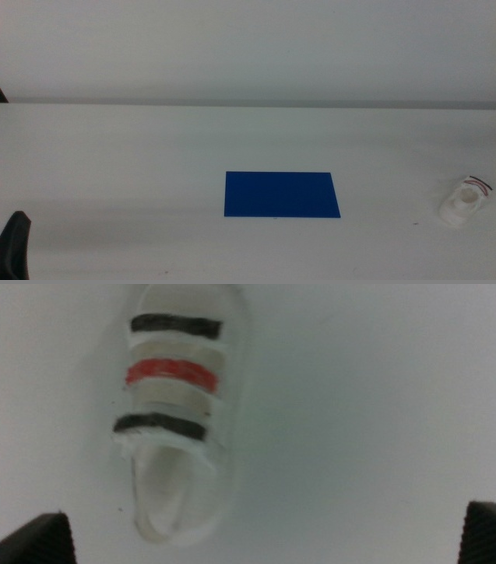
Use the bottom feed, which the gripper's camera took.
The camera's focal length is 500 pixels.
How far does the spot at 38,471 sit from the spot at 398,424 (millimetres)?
About 188 millimetres, straight-line.
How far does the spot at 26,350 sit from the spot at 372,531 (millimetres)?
About 199 millimetres, straight-line.
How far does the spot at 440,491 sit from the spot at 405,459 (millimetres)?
About 22 millimetres, straight-line.
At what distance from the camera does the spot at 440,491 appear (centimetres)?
I'd estimate 23.8 centimetres.
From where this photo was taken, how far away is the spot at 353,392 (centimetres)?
The camera is 24.0 centimetres from the spot at 353,392.
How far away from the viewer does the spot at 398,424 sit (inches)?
It's about 9.4 inches away.
